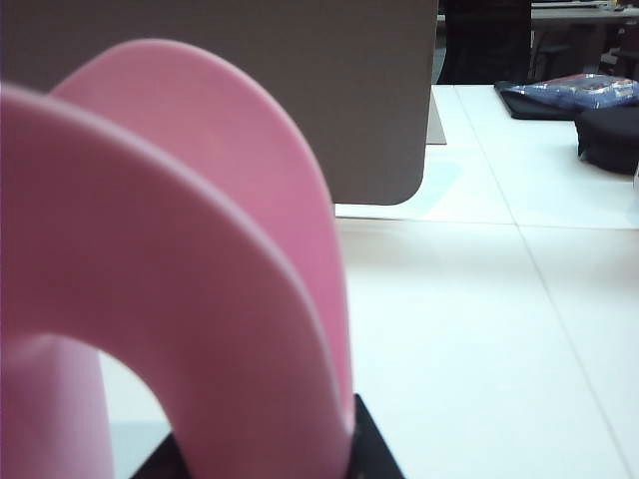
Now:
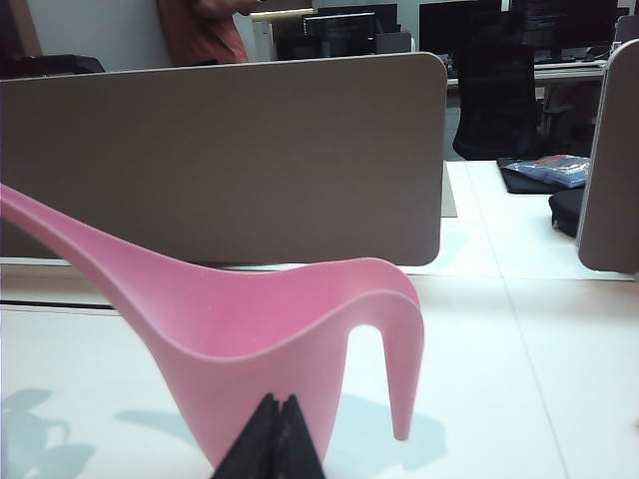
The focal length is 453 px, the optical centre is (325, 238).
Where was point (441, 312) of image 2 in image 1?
[422, 278]
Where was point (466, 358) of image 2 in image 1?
[466, 363]
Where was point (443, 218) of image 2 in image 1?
[429, 145]
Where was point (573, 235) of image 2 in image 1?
[613, 168]
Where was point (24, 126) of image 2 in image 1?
out of view
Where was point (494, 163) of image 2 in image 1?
[491, 87]
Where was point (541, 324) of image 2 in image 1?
[589, 301]
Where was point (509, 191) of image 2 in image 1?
[514, 116]
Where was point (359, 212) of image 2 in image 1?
[296, 111]
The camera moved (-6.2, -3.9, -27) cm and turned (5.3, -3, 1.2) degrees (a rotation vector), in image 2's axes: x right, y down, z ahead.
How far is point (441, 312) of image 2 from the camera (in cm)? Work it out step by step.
Same point in image 1: (422, 278)
Lens distortion: small
Without the rotation = (422, 278) rotated by (-5.3, 3, -1.2) degrees = (450, 319)
Shift in x = 450 − 441 = 9 px, too small to triangulate
Depth ≈ 65.6 cm
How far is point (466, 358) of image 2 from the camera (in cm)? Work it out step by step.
Same point in image 1: (466, 363)
Lens distortion: small
Without the rotation = (466, 363) rotated by (-5.3, 3, -1.2) degrees = (500, 409)
Shift in y = 409 − 358 = 51 px
Pixels from centre = 409 − 238 = 171 px
Depth = (focal length × move down − pixels from centre × move ahead) ÷ shift = (453 × (-3.9) − 171 × (-27)) ÷ 51 = (-1766.7 − (-4617)) ÷ 51 = 2850.3 ÷ 51 = 55.9 cm
